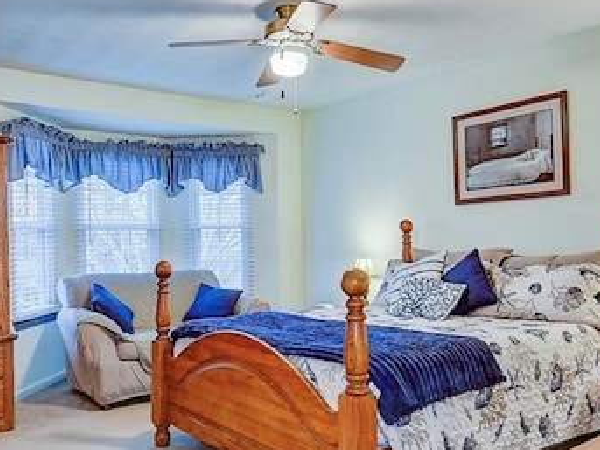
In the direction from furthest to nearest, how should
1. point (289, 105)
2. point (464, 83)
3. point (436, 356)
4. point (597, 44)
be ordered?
point (289, 105), point (464, 83), point (597, 44), point (436, 356)

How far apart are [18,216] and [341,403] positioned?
354 cm

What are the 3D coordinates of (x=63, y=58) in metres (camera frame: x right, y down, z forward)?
(-1.57, -1.10, 3.96)

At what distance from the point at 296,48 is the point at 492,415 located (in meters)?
2.02

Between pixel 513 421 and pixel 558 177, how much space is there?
6.18 feet

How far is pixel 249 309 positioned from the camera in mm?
4870

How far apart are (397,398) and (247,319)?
1288 millimetres

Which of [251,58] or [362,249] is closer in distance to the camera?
[251,58]

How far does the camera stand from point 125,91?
4767 mm

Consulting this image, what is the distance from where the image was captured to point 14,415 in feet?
12.2

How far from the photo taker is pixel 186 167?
5.78 m

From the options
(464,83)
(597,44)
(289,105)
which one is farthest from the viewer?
(289,105)

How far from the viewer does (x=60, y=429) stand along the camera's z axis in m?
3.64

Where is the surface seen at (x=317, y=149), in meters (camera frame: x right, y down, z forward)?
(0.15, -0.70, 5.76)

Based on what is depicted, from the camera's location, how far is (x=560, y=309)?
3.34m

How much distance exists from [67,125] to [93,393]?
2.34 m

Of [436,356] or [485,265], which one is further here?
[485,265]

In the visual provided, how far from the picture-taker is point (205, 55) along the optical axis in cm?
395

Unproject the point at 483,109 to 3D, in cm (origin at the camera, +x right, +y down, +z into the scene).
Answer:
(129, -82, 443)

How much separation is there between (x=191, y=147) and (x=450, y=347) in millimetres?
3819

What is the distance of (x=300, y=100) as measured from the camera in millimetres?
5476

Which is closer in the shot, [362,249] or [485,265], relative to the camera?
[485,265]

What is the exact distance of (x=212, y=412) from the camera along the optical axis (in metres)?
3.02
